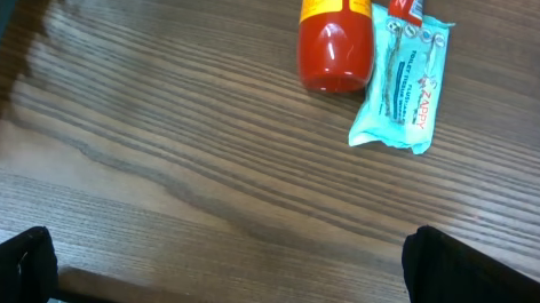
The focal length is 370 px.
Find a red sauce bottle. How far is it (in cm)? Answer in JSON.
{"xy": [338, 31], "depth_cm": 28.2}
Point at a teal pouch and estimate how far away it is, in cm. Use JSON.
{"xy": [396, 117], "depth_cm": 30.8}
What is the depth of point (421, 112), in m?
0.313
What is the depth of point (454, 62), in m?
0.342
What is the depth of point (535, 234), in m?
0.332
